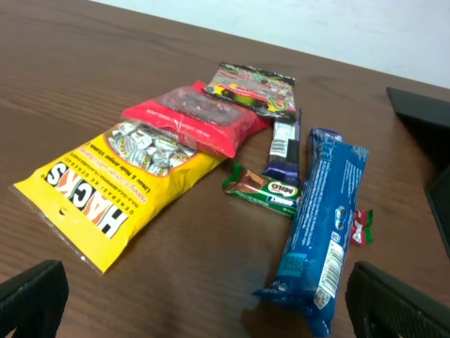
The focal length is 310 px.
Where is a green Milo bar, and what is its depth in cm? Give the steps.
Location: (274, 195)
Edge pixels: (257, 204), (267, 178)
Size in the image = √((267 − 257)² + (204 − 178)²) = 28 px
True size ≈ 2.6 cm
Depth = focal length × true size / size in the image = 310 × 2.6 / 28 = 28.8 cm
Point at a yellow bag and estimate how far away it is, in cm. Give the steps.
Location: (99, 192)
Edge pixels: (58, 229), (160, 133)
Size in the image = √((160 − 58)² + (229 − 133)²) = 140 px
True size ≈ 11.9 cm
Depth = focal length × true size / size in the image = 310 × 11.9 / 140 = 26.4 cm
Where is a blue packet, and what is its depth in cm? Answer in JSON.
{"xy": [303, 287], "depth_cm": 20.0}
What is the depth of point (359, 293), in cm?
8.8
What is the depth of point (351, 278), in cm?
9.4
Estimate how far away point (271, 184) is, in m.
0.288
